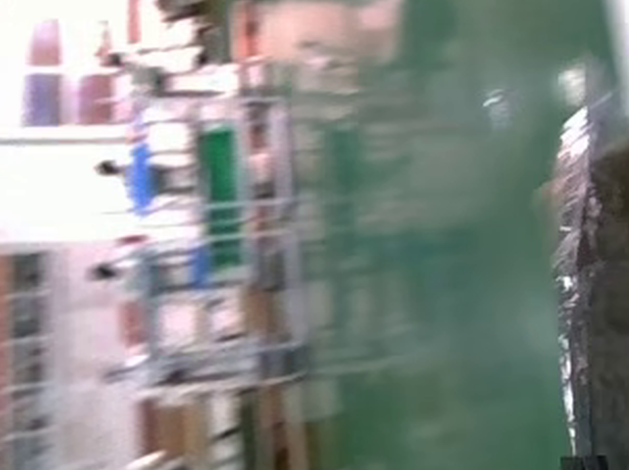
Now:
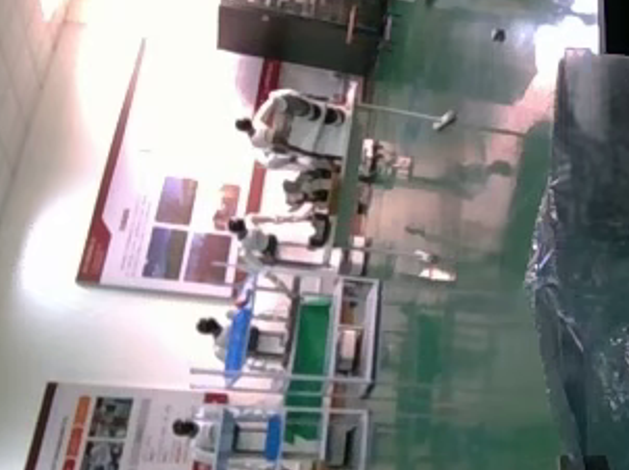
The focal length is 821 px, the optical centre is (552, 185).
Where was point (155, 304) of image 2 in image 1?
[45, 153]
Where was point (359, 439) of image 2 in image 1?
[288, 260]
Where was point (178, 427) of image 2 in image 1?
[98, 272]
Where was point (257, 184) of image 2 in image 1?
[134, 14]
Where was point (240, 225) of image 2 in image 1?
[118, 59]
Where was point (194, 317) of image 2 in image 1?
[91, 160]
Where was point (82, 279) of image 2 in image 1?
out of view
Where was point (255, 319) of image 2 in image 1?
[156, 154]
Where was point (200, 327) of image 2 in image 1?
[100, 170]
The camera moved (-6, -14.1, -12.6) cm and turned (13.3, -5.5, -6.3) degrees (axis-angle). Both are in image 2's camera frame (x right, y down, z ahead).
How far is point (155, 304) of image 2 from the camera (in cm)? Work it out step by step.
Match in image 1: (45, 153)
Lens distortion: too large to triangulate
Estimated depth ≈ 723.9 cm
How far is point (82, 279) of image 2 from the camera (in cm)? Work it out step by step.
Match in image 1: out of view, so can't triangulate
Estimated depth ≈ 710.4 cm
